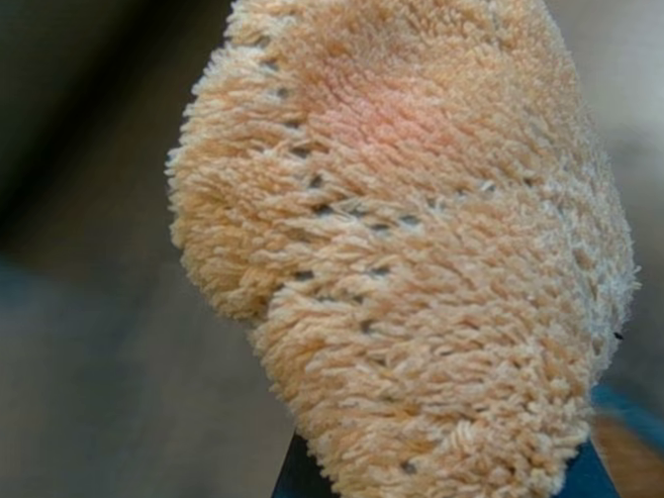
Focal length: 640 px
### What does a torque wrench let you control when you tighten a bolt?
It lets you control how much turning force is applied to the bolt.

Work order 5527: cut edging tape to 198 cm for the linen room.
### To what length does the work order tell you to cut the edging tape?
198 cm

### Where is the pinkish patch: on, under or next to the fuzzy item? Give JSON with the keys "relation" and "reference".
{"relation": "on", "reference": "fuzzy item"}

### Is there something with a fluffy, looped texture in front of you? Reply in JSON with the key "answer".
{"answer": "yes"}

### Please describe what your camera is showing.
A fluffy, peach-coloured fabric item with a pinkish patch and rows of small dark gaps fills the middle of the view, against a blurry, dim background.

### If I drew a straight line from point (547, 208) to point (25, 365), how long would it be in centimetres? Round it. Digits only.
31

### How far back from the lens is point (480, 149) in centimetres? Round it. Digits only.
7

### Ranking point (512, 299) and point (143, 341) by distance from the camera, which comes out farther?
point (143, 341)

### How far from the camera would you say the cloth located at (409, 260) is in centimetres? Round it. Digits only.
7

